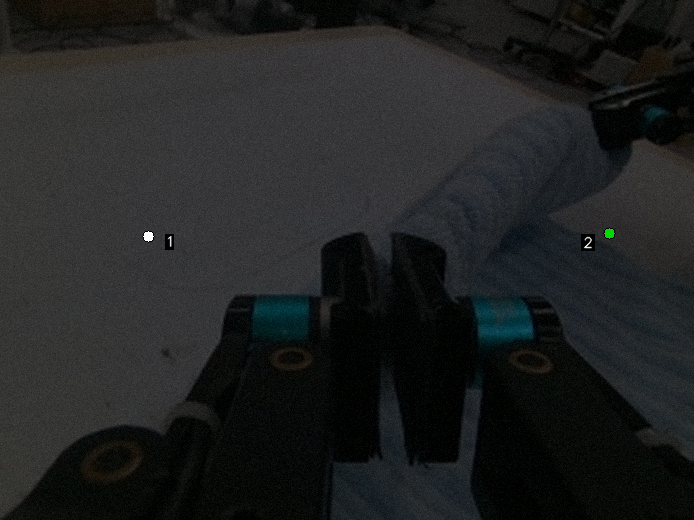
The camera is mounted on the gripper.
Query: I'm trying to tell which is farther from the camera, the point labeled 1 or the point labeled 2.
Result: the point labeled 2
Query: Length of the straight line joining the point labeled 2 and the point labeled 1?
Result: approximately 28.7 centimeters
